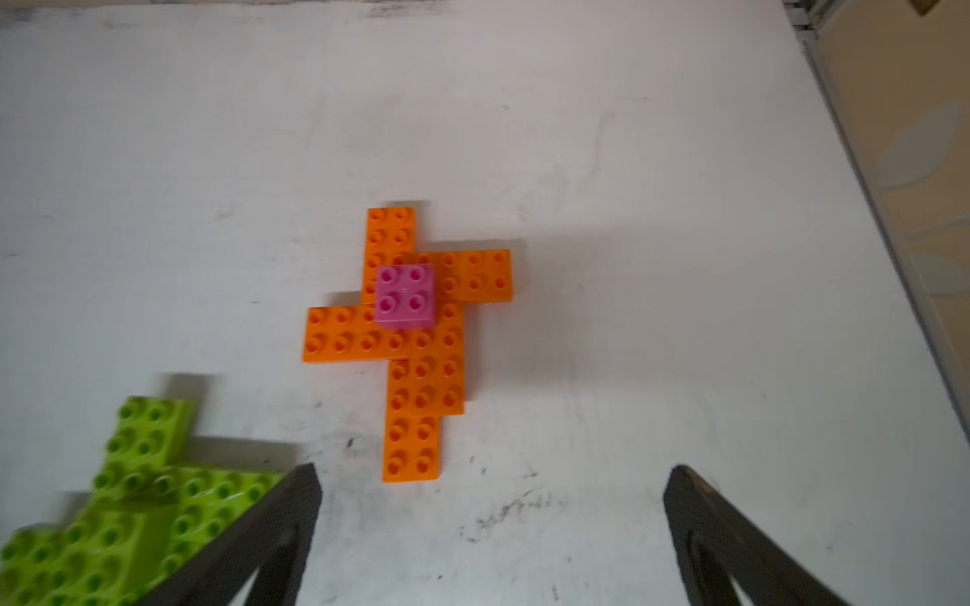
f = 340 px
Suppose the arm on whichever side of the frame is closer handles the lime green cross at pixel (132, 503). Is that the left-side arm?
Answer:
Yes
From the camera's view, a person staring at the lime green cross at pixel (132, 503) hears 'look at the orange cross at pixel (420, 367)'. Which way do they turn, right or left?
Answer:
Right
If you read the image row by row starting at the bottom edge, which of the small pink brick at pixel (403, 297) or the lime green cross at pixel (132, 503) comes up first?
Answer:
The lime green cross
